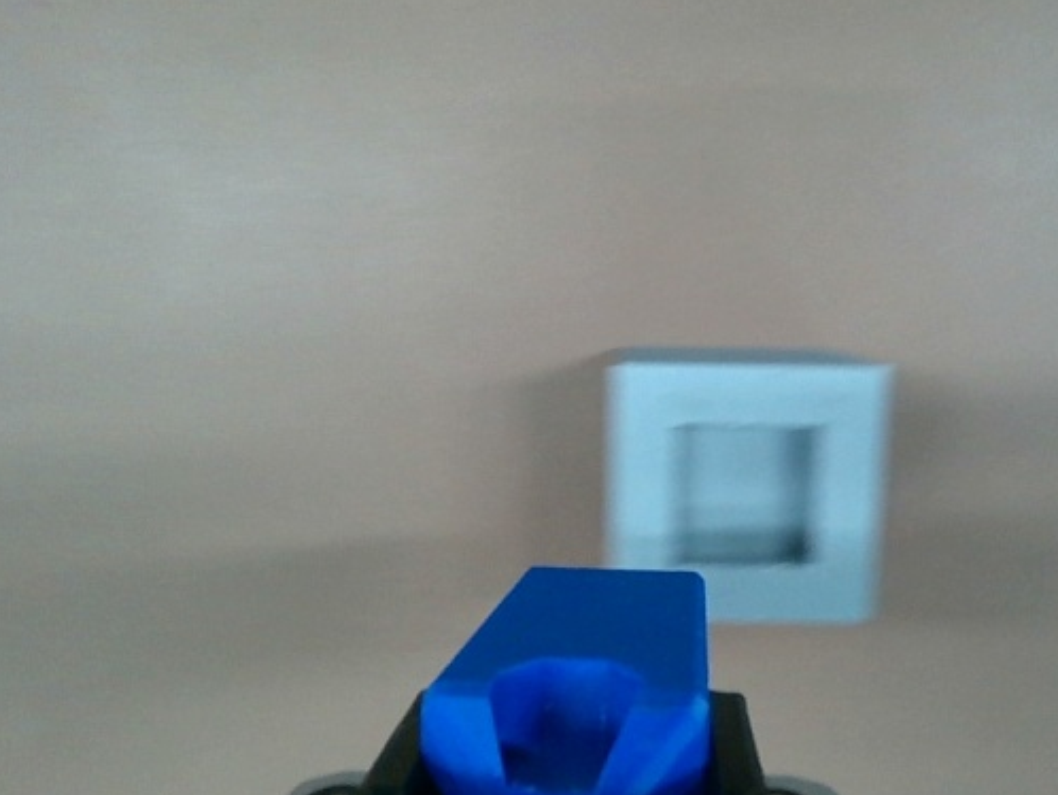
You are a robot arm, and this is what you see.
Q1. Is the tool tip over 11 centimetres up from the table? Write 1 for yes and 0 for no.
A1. 1.

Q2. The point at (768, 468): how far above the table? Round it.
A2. Approximately 7 centimetres.

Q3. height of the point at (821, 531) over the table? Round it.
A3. Approximately 8 centimetres.

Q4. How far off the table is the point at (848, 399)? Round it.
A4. Approximately 8 centimetres.

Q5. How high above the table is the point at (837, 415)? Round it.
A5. Approximately 8 centimetres.

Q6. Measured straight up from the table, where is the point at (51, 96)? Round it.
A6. Approximately 0 centimetres.

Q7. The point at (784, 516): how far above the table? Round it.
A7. Approximately 7 centimetres.

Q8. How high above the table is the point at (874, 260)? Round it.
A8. Approximately 0 centimetres.

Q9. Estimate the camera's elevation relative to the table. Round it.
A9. Approximately 35 centimetres.

